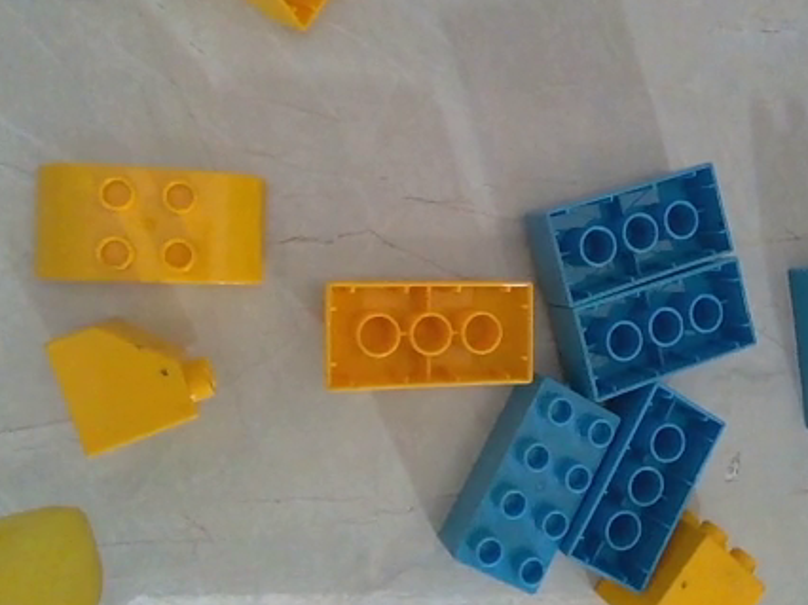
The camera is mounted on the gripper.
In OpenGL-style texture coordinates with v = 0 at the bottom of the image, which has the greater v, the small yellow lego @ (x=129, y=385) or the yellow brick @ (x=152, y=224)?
the yellow brick
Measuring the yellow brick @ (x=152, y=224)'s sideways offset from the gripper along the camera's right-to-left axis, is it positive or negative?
positive
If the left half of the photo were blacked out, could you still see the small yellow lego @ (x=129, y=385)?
no
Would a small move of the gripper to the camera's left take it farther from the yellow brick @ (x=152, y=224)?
no
